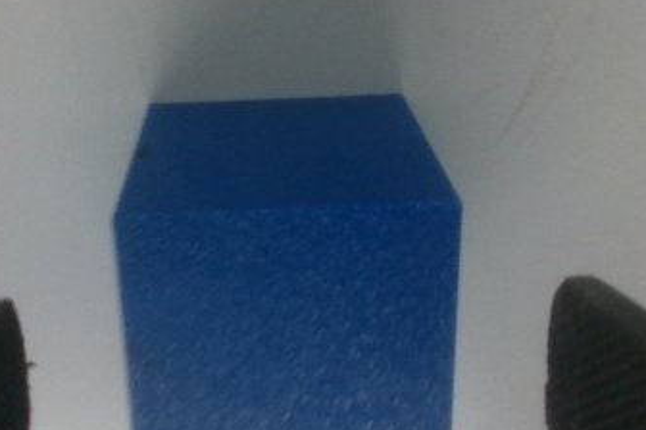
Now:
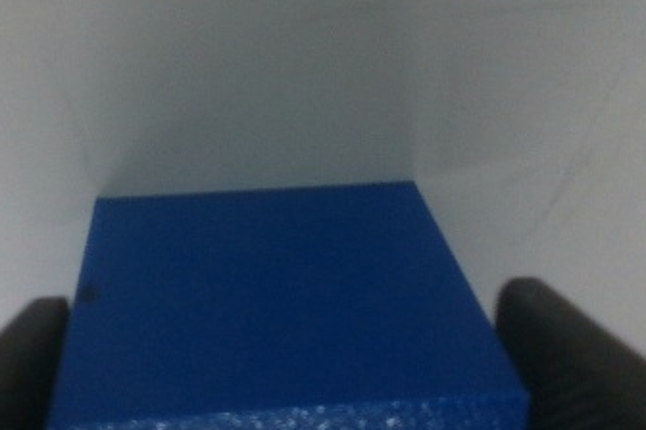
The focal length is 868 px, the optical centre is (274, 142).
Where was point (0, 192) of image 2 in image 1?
[75, 98]
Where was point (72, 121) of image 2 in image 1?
[131, 41]
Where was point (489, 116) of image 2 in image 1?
[461, 40]
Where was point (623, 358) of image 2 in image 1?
on the gripper
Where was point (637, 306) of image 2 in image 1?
[592, 206]
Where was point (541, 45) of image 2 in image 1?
out of view
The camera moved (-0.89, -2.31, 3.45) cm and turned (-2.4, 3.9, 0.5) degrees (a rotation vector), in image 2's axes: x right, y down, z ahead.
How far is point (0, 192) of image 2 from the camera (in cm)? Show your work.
In image 1: (75, 98)
Lens distortion: small
Without the rotation = (75, 98) rotated by (2.4, -3.9, -0.5) degrees = (10, 62)
Parallax in y = 62 - 192 = -130 px
Pixels from centre = 62 - 142 = -80 px
Depth = (focal length * move down - pixels from centre * move ahead) / parallax = (868 * (-2.31) - (-80) * 3.45) / (-130) = (-2005.08 - (-276)) / (-130) = -1729.08 / (-130) = 13.3 cm
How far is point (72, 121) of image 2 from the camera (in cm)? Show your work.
In image 1: (131, 41)
Lens distortion: small
Without the rotation = (131, 41) rotated by (2.4, -3.9, -0.5) degrees = (67, 4)
Parallax in y = 4 - 121 = -117 px
Pixels from centre = 4 - 142 = -138 px
Depth = (focal length * move down - pixels from centre * move ahead) / parallax = (868 * (-2.31) - (-138) * 3.45) / (-117) = (-2005.08 - (-476.1)) / (-117) = -1528.98 / (-117) = 13.1 cm
